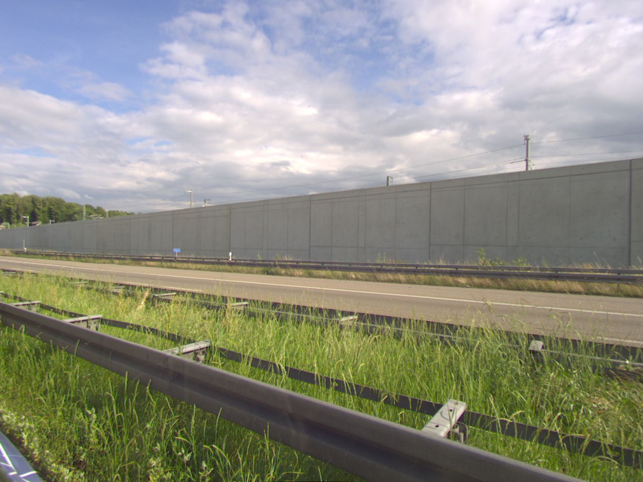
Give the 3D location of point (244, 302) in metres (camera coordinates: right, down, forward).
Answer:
(-2.27, 1.76, 11.82)

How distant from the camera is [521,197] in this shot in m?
22.3

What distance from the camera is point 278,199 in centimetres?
3396

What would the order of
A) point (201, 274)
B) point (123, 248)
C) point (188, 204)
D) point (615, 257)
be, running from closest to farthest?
point (615, 257) < point (201, 274) < point (123, 248) < point (188, 204)

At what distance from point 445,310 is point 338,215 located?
19916 mm

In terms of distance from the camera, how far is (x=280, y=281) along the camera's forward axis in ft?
66.2

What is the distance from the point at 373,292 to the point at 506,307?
4962mm

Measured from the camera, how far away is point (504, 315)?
9.67 m

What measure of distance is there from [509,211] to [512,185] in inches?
54.3

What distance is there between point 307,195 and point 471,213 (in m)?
13.2

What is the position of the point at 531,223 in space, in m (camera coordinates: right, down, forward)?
(11.38, -0.94, 21.97)

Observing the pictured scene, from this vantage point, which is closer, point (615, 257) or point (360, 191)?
point (615, 257)

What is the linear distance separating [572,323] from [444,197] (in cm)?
1697

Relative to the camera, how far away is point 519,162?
138ft

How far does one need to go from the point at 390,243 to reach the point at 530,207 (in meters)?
8.78

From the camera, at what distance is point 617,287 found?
14.9m

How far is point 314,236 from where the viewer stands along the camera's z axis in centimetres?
3136

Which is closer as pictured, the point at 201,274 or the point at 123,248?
the point at 201,274

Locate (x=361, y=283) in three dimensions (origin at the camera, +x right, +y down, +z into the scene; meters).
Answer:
(1.97, 2.06, 20.05)

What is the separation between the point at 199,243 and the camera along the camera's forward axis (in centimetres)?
4099

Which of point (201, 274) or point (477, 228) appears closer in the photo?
point (477, 228)

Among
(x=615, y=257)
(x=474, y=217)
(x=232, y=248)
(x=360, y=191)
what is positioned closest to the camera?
(x=615, y=257)

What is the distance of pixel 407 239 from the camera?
1044 inches
